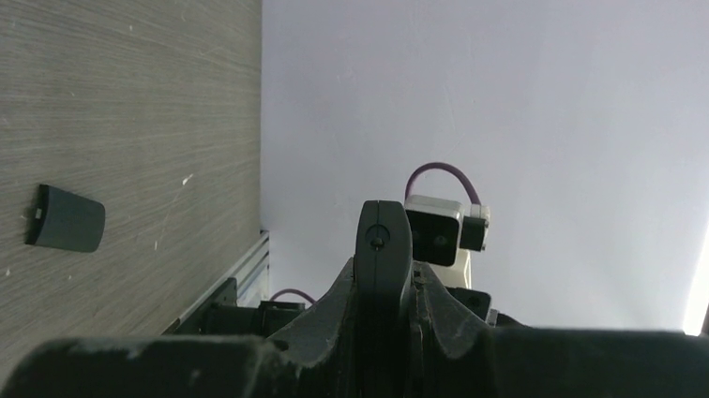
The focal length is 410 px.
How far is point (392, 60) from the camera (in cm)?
73.4
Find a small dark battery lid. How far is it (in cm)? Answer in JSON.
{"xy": [67, 220], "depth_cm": 26.8}
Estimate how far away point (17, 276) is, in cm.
24.0
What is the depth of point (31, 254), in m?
0.25
